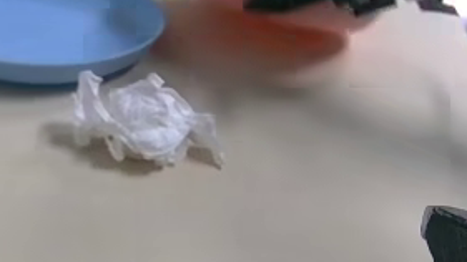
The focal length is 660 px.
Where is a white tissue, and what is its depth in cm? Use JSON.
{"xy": [145, 121], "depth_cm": 38.2}
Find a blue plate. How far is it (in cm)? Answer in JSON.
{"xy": [9, 25], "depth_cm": 51.7}
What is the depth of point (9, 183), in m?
0.362
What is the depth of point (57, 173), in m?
0.373
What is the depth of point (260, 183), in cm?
38.1
